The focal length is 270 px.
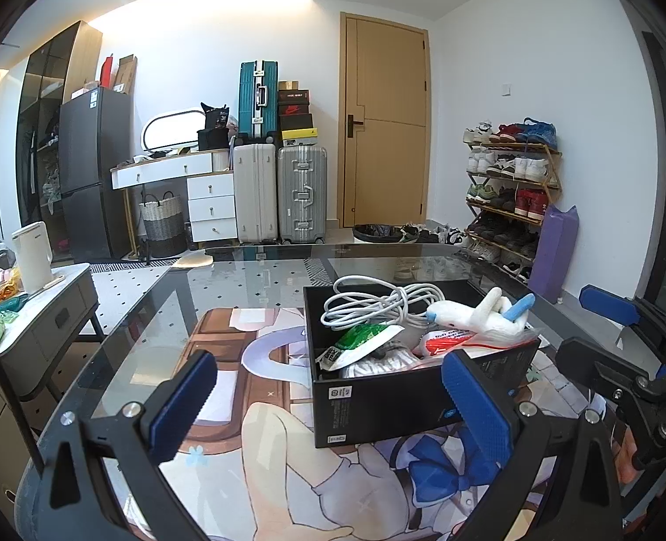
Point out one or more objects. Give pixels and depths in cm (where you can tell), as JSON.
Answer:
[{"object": "glass counter", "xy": [253, 283]}, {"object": "plush toy", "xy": [476, 317], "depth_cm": 18.9}]

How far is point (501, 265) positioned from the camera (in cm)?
160.5

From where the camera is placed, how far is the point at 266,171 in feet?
5.64

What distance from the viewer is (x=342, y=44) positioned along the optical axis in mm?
1800

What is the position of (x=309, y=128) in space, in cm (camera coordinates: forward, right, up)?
(177.6, -16.8, 104.2)

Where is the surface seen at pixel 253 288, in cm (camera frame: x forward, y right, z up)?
(41.0, -12.5, -2.8)

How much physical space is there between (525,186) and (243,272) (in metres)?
1.62

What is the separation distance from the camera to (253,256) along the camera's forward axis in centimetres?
54.5

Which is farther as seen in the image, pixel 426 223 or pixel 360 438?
pixel 426 223

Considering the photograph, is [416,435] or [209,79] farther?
[209,79]

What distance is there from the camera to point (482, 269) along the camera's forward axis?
1.689 ft

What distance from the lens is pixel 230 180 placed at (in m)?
1.71

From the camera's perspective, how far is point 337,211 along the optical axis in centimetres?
245.4

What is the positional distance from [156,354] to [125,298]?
4.399 ft

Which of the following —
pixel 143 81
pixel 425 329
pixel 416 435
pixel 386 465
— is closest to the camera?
pixel 386 465

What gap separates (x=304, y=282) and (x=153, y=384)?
28.3 cm

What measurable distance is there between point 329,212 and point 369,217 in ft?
1.29

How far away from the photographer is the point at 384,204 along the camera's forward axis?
2.53m
